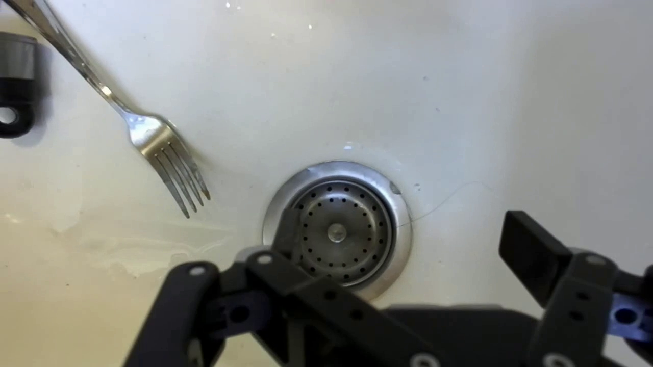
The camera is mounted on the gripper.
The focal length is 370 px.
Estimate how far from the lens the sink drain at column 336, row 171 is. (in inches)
11in
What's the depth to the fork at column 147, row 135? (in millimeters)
244mm
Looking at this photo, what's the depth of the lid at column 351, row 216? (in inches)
11in
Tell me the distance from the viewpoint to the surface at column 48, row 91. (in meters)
0.25m
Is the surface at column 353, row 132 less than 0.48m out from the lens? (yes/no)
Yes
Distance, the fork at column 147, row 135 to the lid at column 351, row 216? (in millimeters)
150mm
